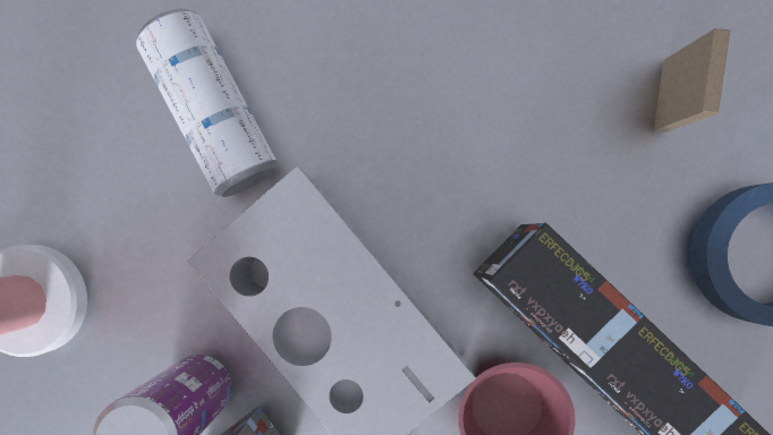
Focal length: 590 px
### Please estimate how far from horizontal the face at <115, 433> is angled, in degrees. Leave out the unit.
0

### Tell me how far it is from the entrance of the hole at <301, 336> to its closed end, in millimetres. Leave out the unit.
26

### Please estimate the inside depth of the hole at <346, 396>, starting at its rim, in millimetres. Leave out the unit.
25

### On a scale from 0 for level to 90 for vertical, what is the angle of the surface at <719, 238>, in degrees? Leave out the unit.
0

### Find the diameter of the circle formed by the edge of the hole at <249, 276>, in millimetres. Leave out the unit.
28

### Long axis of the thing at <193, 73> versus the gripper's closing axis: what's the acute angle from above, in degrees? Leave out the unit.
62

